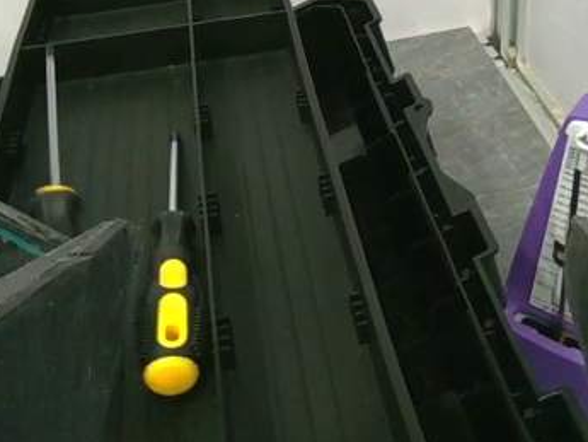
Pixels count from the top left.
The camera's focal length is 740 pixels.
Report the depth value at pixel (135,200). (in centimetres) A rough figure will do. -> Pixel (135,200) appears at a camera distance of 34 centimetres.
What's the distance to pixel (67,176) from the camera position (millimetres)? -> In this image, the depth of pixel (67,176) is roughly 361 millimetres.
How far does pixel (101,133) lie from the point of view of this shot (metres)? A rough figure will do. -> The range from the camera to pixel (101,133) is 0.38 metres.
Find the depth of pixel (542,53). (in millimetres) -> Pixel (542,53) is at a depth of 726 millimetres.
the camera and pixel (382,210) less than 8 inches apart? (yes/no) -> no
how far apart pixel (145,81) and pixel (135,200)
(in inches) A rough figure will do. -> The direct distance between pixel (145,81) and pixel (135,200) works out to 4 inches.
